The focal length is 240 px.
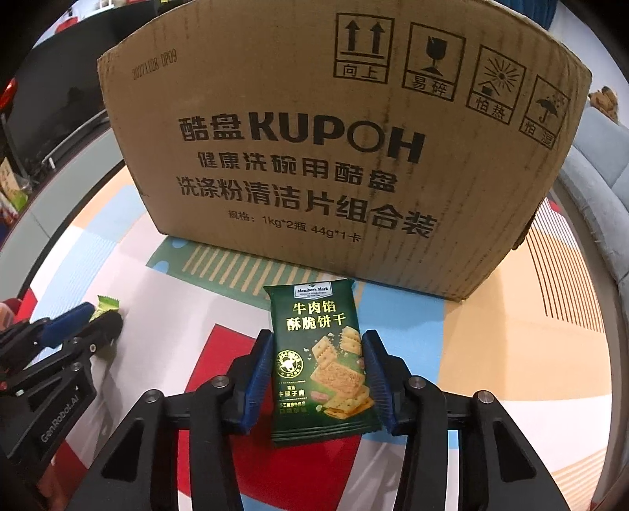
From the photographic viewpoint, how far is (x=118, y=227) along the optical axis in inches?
7.27

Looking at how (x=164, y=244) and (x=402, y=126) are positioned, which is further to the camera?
(x=164, y=244)

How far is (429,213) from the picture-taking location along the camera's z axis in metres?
0.09

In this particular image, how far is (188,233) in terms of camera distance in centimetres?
15.2

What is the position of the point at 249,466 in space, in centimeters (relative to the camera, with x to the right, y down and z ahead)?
(-3.4, 9.6, 8.6)

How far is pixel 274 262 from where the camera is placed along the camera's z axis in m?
0.16

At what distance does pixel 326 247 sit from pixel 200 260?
0.09 meters

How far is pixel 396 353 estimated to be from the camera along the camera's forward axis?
122 mm

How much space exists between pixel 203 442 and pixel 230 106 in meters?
0.11

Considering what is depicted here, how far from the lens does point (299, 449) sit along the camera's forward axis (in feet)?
0.30

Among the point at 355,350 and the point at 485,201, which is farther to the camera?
the point at 355,350

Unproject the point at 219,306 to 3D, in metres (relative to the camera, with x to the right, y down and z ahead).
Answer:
(-0.060, 0.022, 0.138)

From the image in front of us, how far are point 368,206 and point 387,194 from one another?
0.033 ft

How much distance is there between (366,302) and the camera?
140 mm

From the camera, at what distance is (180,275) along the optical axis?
5.93 inches

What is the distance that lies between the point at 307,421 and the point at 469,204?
0.12m

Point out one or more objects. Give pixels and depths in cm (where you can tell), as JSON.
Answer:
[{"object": "dark-green cracker packet", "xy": [320, 362], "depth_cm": 11.0}, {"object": "large brown cardboard box", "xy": [334, 157], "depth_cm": 8.3}, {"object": "light-green packet", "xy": [106, 305]}, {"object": "grey sofa", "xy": [598, 189]}]

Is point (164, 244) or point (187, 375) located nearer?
point (187, 375)
